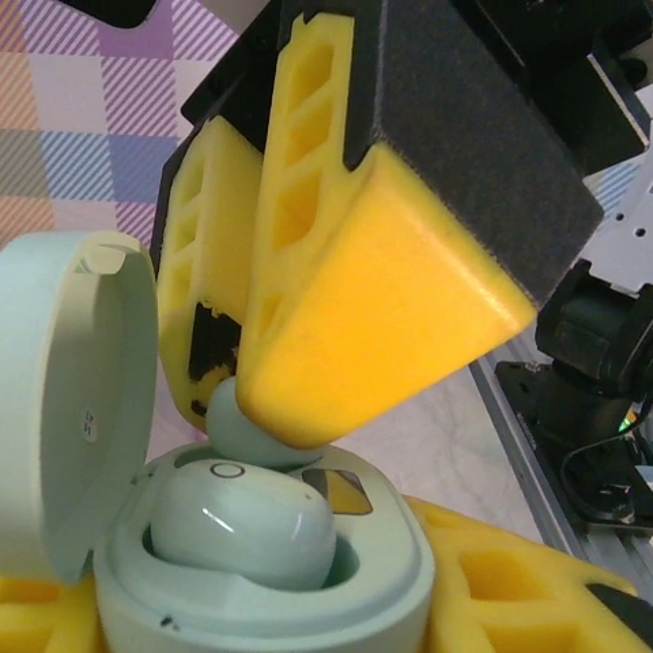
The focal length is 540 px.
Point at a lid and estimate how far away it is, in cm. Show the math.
Pixel: (52, 391)
Opposite edges: (28, 577), (71, 232)
Apparent size = √((71 − 28)² + (577 − 232)²) = 348 px
Real size ≈ 3.3 cm
Depth = focal length × real size ÷ apparent size = 540 × 3.3 ÷ 348 = 5.1 cm
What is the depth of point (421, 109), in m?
0.07
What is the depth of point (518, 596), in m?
0.06
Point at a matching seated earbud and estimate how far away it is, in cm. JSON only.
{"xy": [233, 516], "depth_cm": 5.4}
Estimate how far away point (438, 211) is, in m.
0.06
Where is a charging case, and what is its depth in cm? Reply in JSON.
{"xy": [52, 486], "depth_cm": 4.8}
